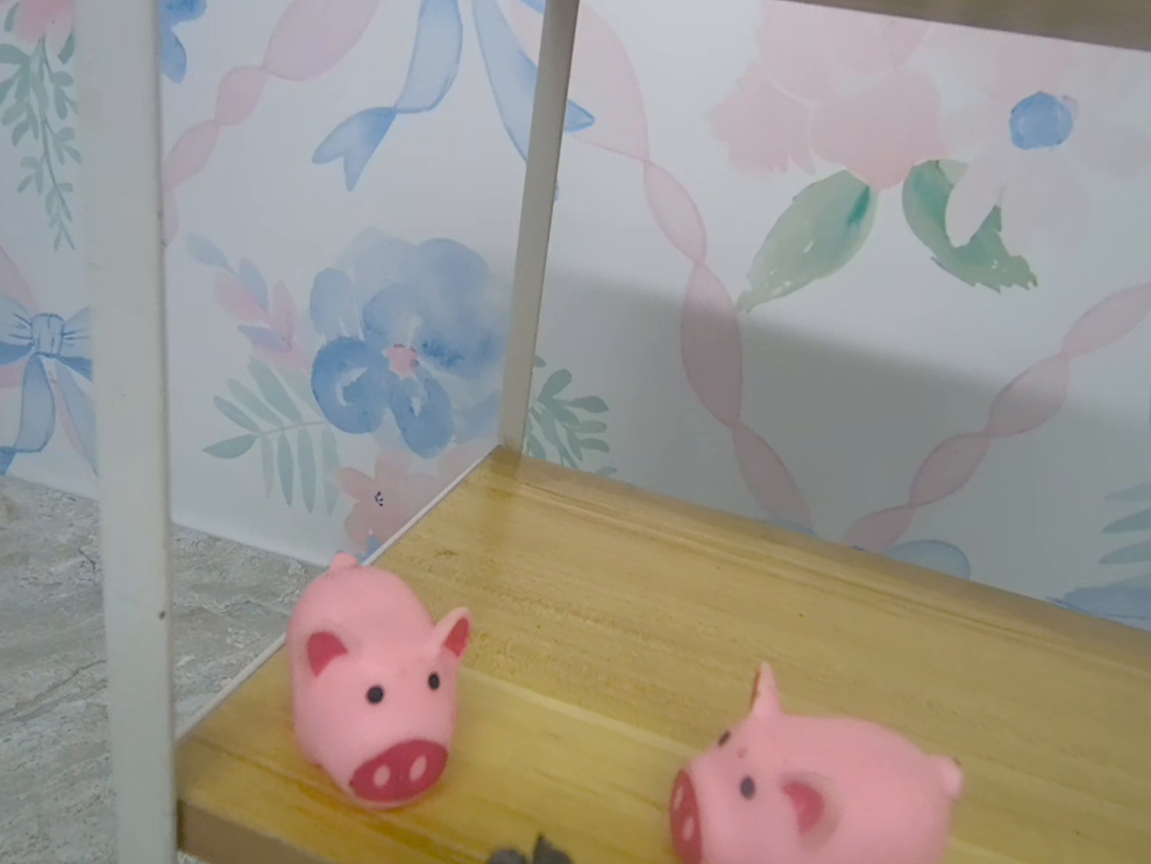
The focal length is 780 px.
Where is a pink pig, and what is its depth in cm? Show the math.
Position in the image: (372, 654)
Endpoints: (290, 670), (456, 696)
Apparent span = sqrt((456 - 290)**2 + (696 - 670)**2) = 168 px
Physical span ~ 3.0 cm
Depth = focal length * physical span / apparent span = 780 * 3.0 / 168 = 13.9 cm
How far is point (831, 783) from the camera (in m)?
0.127
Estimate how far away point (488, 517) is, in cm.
26.0
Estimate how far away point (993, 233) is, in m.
0.428
